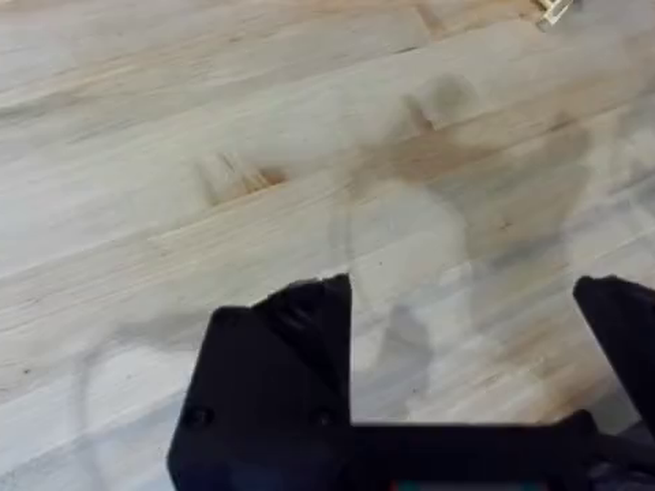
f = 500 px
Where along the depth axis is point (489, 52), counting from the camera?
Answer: approximately 0.540 meters
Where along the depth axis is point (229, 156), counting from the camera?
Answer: approximately 0.459 meters
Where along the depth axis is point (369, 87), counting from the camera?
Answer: approximately 0.501 meters
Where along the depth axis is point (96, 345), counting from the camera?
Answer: approximately 0.408 meters
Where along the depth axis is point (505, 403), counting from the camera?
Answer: approximately 0.470 meters
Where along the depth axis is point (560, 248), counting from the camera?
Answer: approximately 0.514 meters
